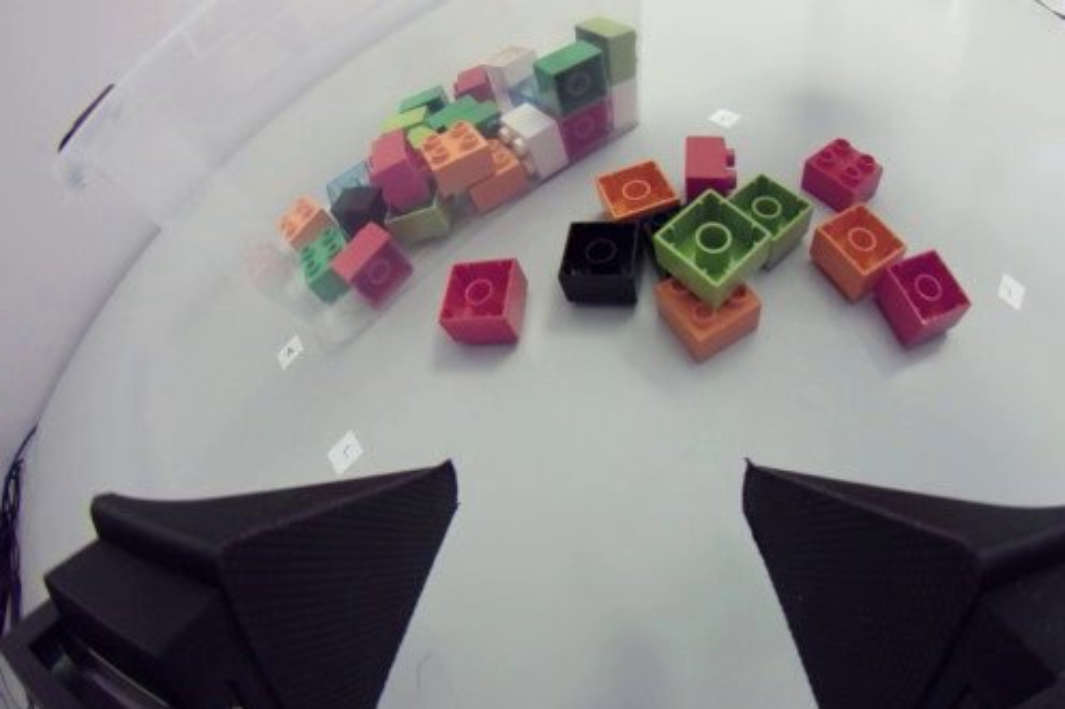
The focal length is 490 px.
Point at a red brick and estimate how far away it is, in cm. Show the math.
Location: (482, 299)
Opposite edges: (482, 261), (482, 344)
Apparent span = 344 − 261 = 83 px
Real span ≈ 3.8 cm
Depth = focal length × real span ÷ apparent span = 490 × 3.8 ÷ 83 = 22.4 cm
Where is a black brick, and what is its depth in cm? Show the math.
Location: (600, 261)
Opposite edges: (602, 222), (602, 306)
Apparent span = 306 − 222 = 84 px
Real span ≈ 3.8 cm
Depth = focal length × real span ÷ apparent span = 490 × 3.8 ÷ 84 = 22.2 cm
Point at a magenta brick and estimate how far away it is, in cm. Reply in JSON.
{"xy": [920, 299], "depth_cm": 17.1}
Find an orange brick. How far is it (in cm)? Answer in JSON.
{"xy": [707, 316], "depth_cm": 18.5}
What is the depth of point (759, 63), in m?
0.30
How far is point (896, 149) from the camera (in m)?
0.24
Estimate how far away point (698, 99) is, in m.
0.28
